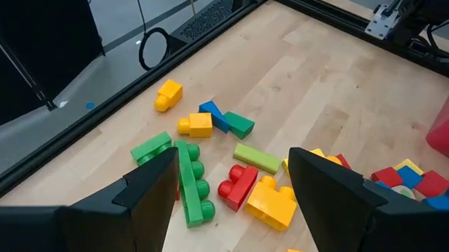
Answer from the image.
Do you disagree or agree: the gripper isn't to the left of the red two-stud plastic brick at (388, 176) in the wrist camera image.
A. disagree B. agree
A
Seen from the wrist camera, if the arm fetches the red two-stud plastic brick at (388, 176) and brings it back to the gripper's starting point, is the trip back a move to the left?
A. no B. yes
B
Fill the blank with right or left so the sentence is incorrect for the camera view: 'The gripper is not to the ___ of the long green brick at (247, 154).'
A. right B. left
B
